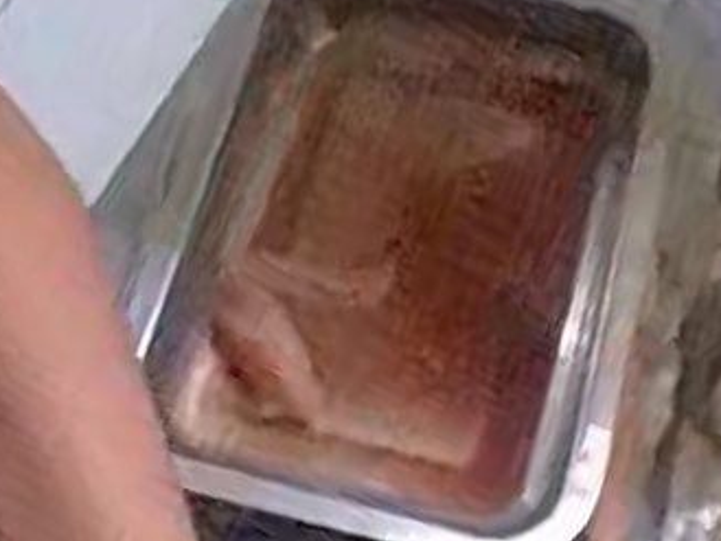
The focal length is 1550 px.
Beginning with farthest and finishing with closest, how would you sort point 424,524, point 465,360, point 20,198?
1. point 465,360
2. point 424,524
3. point 20,198

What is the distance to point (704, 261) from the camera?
0.652m

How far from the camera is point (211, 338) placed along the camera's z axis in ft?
2.091

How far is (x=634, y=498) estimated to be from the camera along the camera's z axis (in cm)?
62.1

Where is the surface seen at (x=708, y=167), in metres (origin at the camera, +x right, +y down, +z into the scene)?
(0.153, -0.045, 0.675)

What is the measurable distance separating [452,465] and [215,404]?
9.9 cm

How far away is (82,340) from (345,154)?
269mm

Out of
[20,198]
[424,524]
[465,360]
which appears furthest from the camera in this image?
[465,360]

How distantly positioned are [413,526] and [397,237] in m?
0.139

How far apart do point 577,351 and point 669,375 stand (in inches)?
1.55

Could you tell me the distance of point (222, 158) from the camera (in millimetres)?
668

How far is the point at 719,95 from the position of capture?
68.6 cm

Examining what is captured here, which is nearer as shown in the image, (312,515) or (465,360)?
(312,515)

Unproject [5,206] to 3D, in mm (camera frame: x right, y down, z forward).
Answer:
(-99, -18, 436)

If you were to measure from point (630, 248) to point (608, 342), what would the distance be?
43 mm

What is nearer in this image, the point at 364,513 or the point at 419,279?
the point at 364,513

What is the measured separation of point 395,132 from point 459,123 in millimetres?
29

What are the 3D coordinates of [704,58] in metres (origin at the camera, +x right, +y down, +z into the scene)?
(0.155, -0.095, 0.689)

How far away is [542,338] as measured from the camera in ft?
2.133

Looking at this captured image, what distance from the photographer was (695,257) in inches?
25.72

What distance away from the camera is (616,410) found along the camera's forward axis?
0.638 meters

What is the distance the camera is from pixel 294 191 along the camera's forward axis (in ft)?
2.177

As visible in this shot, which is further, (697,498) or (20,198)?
(697,498)
